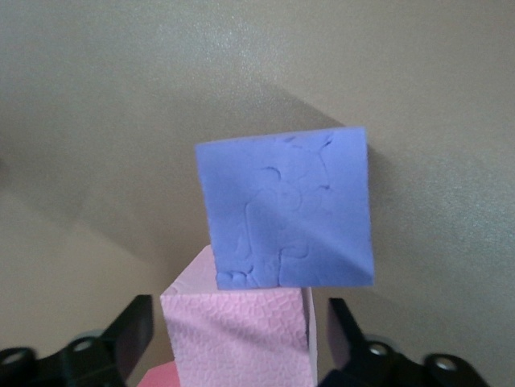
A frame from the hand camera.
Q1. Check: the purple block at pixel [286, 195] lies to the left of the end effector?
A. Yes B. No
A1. B. No

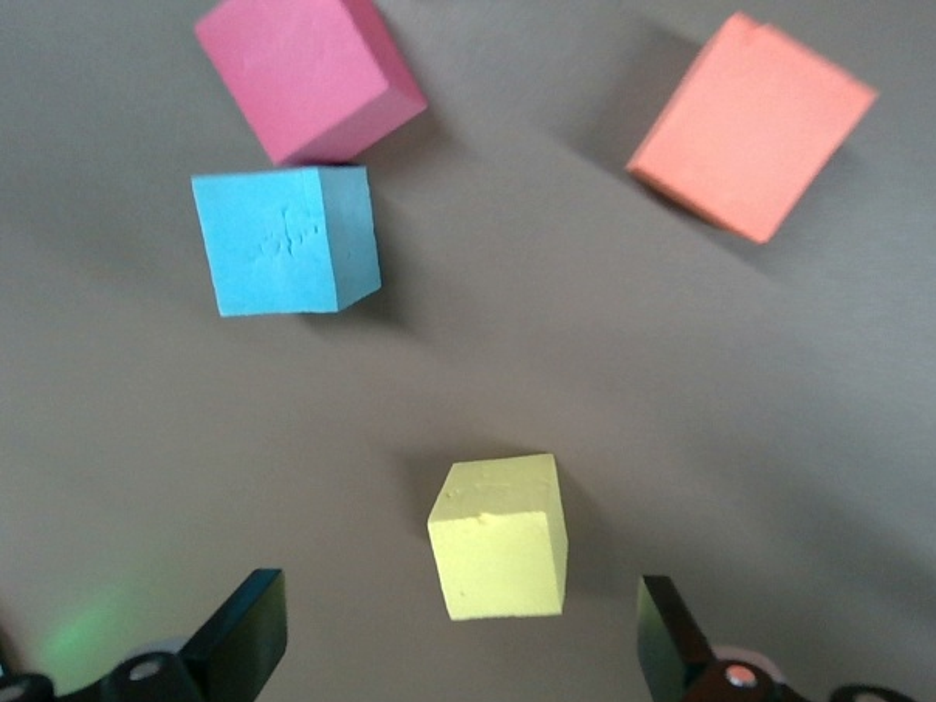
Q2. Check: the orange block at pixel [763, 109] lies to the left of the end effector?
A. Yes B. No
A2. B. No

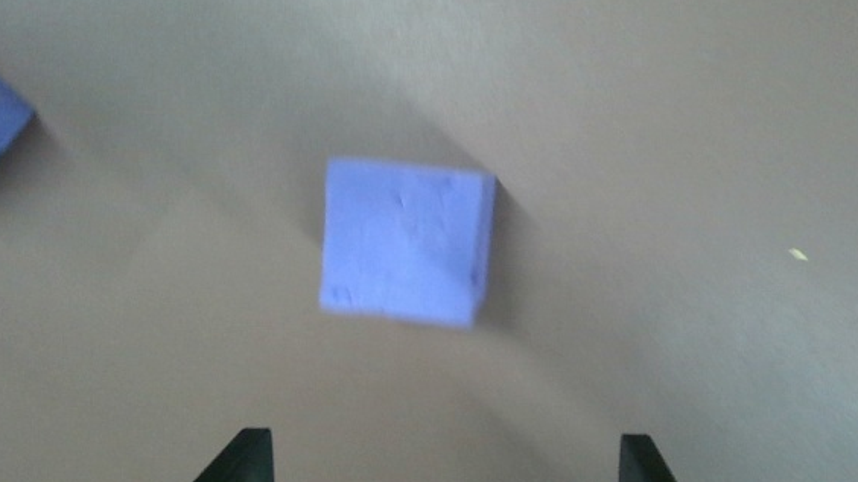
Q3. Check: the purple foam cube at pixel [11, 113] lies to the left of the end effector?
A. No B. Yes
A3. B. Yes

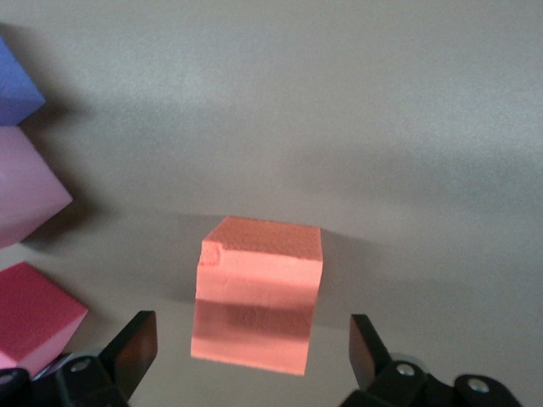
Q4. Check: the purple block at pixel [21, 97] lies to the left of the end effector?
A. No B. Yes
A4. B. Yes

